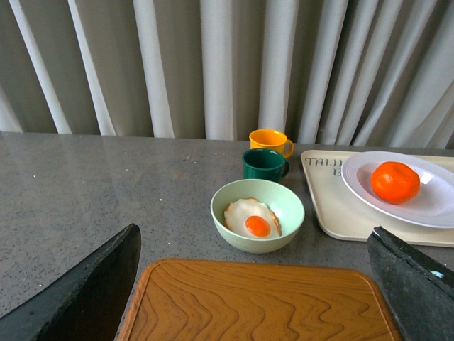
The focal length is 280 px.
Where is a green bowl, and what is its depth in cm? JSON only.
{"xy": [287, 214], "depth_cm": 42.6}
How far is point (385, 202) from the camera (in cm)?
49.4
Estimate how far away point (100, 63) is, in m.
0.594
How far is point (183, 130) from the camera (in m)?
0.717
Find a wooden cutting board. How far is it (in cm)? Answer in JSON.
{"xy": [255, 302], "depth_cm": 32.2}
